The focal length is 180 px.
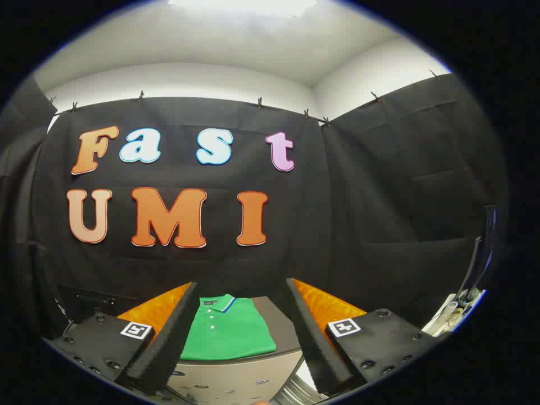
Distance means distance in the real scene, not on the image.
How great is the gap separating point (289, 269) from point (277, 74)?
254.5 centimetres

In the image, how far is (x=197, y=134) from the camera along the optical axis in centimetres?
96.5

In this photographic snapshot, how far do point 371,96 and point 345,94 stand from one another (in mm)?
374

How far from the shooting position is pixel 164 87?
1104 mm

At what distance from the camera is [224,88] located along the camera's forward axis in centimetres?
142.9

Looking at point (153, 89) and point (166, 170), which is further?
point (153, 89)

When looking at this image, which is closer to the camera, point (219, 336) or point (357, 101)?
point (219, 336)

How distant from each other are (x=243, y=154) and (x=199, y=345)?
40.90 inches

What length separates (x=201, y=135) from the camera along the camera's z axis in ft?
3.195

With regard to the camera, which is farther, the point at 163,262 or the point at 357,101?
the point at 357,101

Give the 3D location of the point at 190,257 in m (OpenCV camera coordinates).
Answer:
(-0.397, 0.323, 0.841)

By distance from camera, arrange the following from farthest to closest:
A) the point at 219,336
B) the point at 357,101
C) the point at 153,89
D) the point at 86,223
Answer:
the point at 357,101, the point at 153,89, the point at 86,223, the point at 219,336

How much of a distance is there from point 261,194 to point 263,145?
0.358 metres

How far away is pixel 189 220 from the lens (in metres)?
0.857

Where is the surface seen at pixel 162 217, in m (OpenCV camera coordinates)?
(-0.530, 0.086, 0.804)

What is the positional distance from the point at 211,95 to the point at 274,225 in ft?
3.897

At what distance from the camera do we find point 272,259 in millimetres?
1010

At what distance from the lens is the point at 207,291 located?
0.844 metres

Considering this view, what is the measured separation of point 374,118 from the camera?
0.947 metres

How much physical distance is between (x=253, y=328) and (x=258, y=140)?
43.34 inches

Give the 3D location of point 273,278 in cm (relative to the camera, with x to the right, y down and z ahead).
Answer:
(3.4, 50.9, 99.7)

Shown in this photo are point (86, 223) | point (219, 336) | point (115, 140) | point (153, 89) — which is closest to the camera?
point (219, 336)

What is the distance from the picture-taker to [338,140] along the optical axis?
1.209 m
